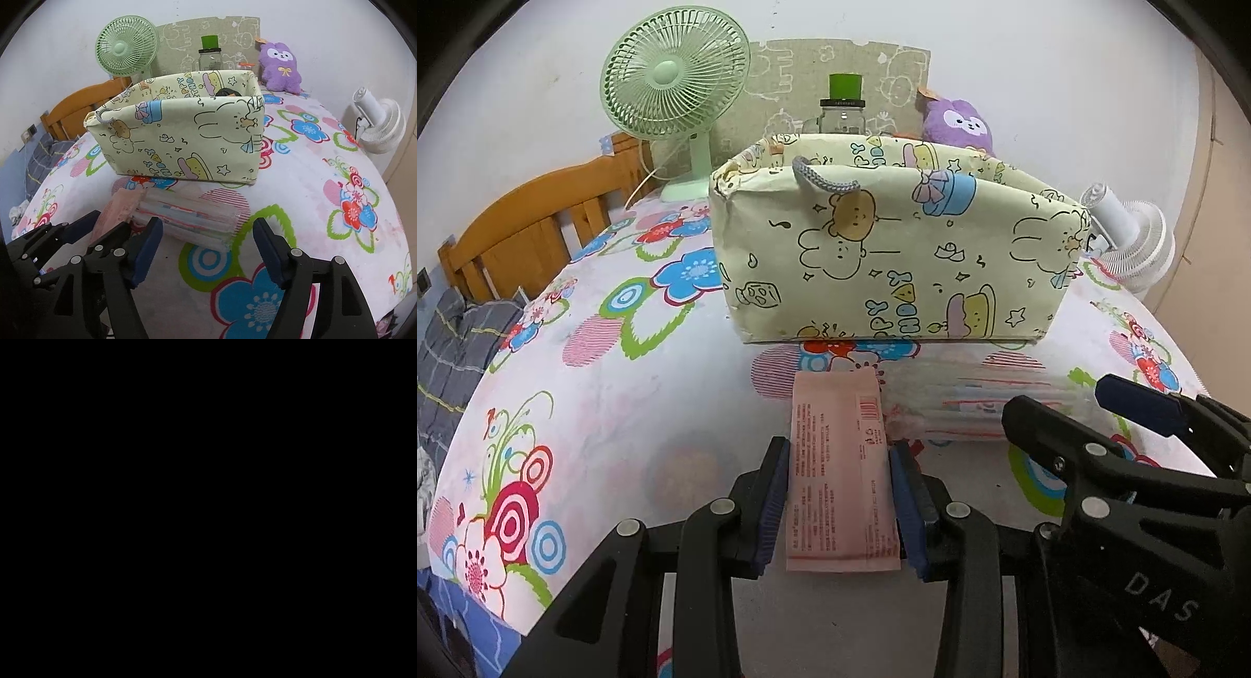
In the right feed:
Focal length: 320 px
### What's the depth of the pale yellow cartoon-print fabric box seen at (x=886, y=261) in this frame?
141 mm.

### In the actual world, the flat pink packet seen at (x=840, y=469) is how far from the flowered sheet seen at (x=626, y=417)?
118 mm.

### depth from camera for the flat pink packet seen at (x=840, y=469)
114 mm.

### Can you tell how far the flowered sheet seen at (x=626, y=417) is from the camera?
143 mm.

